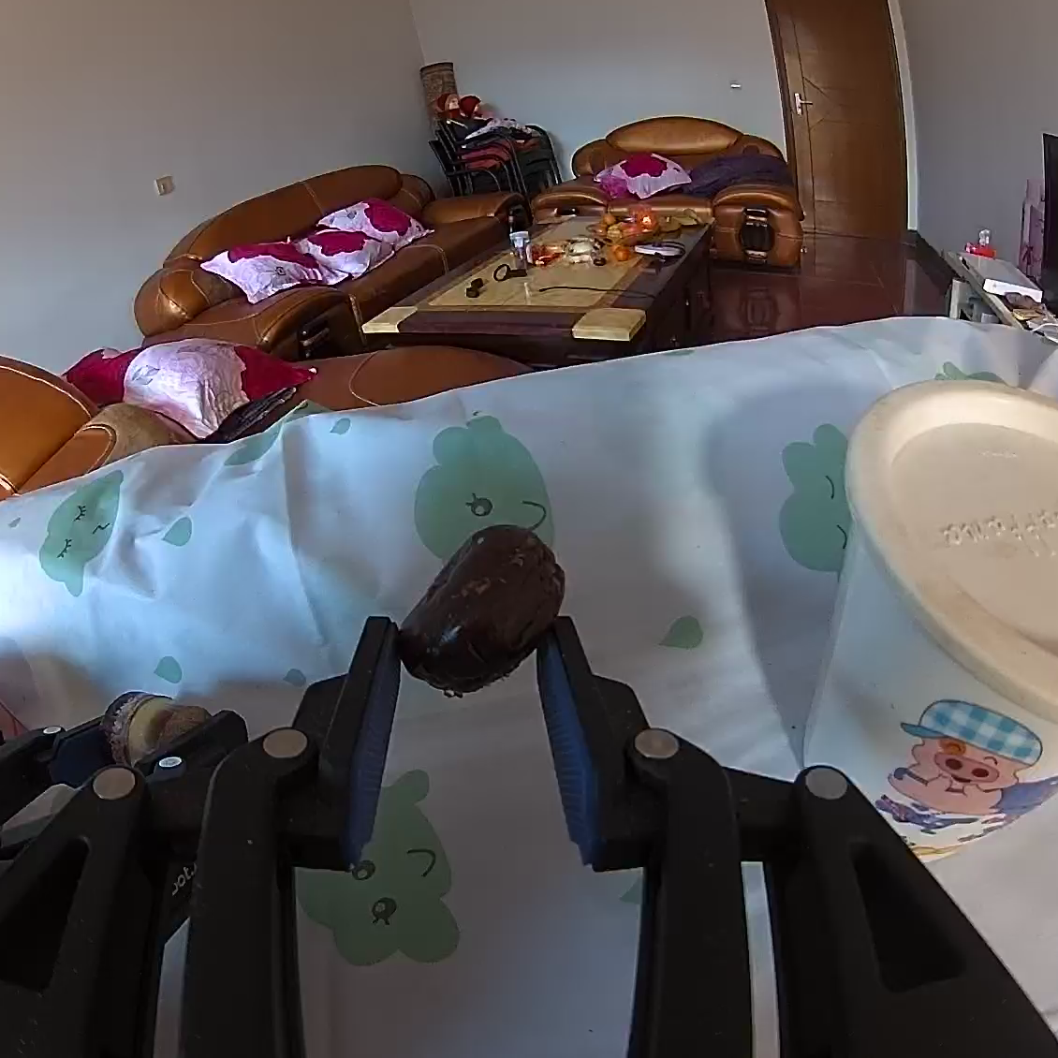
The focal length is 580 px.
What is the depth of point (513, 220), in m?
3.180
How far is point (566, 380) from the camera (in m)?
0.208
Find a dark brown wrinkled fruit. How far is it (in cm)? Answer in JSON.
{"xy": [485, 611], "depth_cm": 10.7}
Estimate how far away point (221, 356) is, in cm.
129.2
